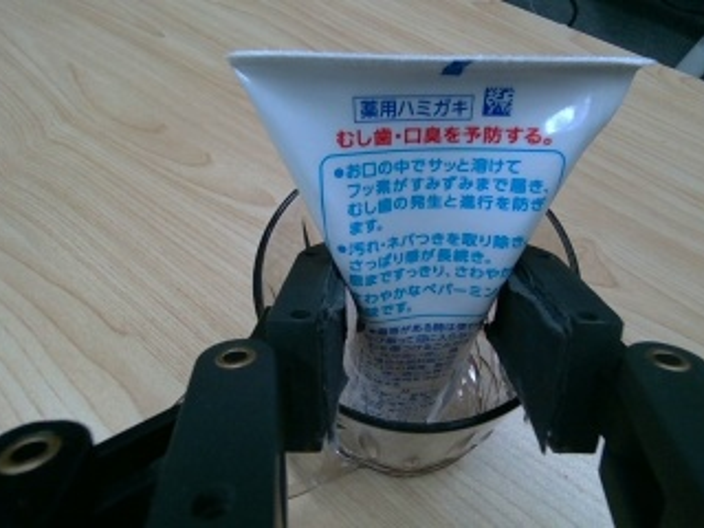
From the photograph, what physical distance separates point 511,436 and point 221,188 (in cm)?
18.9

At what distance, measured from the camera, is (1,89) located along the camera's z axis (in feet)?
1.04

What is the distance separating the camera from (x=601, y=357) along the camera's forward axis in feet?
0.23

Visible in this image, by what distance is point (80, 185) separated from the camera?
26.9 cm

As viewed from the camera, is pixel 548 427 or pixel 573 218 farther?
pixel 573 218

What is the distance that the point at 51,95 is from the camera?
12.23 inches

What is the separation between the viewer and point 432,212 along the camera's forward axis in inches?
3.13

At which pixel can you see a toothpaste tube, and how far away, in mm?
(436, 199), 78 mm

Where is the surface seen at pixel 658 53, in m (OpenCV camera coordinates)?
(0.853, -0.585, 1.266)

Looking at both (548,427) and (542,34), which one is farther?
(542,34)

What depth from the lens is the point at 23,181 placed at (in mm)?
273

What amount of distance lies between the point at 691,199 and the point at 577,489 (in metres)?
0.17

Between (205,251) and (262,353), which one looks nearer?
(262,353)

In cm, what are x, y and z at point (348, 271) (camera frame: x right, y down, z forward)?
(0.0, 0.1, 8.6)

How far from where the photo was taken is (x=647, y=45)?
1287 mm

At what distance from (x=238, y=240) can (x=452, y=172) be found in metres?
0.18

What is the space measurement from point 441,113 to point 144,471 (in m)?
0.07

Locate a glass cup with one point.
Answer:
(414, 438)

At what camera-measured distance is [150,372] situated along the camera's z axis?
0.689ft
